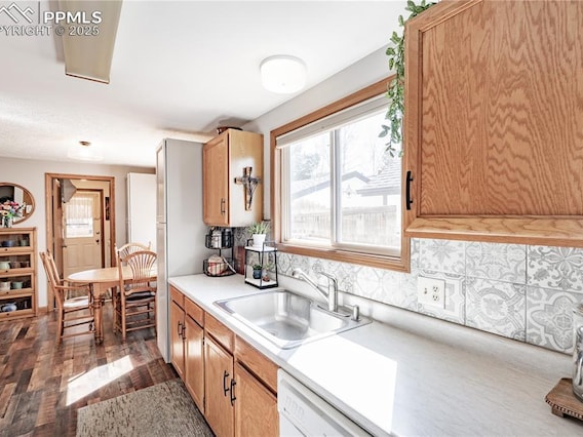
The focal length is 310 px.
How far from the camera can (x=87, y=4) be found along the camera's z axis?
119cm

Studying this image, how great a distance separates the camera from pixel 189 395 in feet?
7.65

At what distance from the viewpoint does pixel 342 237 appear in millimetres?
1909

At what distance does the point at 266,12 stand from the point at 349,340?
4.64ft

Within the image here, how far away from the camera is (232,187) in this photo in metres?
2.43

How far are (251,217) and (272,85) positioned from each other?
113 cm

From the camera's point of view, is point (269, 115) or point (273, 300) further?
point (269, 115)

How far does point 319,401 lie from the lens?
0.94 m

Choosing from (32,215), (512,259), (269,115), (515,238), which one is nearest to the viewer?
(515,238)

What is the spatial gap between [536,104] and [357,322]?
1103mm

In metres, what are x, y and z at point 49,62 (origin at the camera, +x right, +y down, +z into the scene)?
(-1.32, -0.85, 1.72)

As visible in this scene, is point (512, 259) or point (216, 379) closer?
point (512, 259)

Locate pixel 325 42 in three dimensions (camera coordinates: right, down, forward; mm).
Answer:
(171, -867, 1508)

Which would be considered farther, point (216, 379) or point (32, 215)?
point (32, 215)

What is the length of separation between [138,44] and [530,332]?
6.80 feet

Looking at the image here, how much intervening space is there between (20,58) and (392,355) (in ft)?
7.68

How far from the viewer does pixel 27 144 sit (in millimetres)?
3639

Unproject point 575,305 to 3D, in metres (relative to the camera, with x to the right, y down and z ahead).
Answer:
(0.86, 0.26, 0.90)

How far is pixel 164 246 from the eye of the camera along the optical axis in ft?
9.07

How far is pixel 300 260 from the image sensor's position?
2.10 meters

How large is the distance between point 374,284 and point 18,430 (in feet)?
8.00

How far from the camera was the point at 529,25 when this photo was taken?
722 millimetres

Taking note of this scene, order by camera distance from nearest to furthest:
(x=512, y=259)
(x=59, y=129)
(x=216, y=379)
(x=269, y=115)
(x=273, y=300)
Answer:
(x=512, y=259) → (x=216, y=379) → (x=273, y=300) → (x=269, y=115) → (x=59, y=129)
